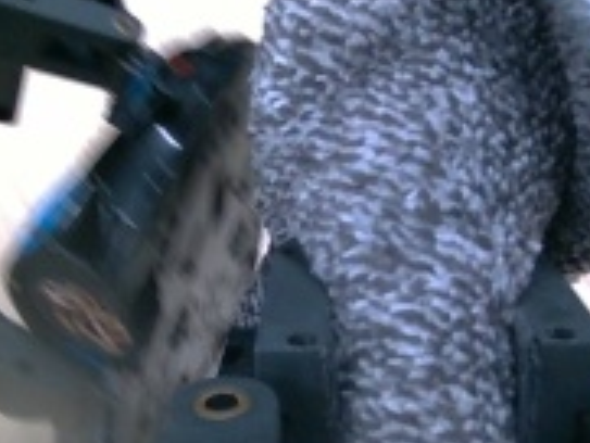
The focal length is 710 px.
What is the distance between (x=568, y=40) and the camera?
0.269 feet

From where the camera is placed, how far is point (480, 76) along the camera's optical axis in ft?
0.275

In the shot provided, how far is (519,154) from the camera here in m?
0.085

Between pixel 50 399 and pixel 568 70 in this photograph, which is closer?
pixel 568 70

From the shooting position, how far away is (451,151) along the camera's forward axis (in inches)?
3.26

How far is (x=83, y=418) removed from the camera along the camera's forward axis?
13.8 centimetres

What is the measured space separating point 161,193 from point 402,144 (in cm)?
5.0

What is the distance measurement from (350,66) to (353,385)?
37 mm

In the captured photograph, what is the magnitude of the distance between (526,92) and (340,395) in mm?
42

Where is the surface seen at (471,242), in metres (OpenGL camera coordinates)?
(0.020, -0.002, -0.081)

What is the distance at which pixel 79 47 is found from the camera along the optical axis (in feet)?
0.570

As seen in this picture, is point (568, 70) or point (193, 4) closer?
point (568, 70)

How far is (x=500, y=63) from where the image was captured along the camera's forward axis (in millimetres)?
84

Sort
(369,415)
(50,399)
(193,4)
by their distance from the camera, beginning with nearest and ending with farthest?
1. (369,415)
2. (50,399)
3. (193,4)

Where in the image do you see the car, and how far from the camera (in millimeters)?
(138, 249), 116 millimeters

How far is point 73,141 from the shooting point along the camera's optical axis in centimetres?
38.4

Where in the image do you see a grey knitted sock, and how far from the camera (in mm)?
(448, 151), 83 mm

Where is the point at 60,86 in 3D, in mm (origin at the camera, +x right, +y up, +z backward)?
(-133, 77, -417)
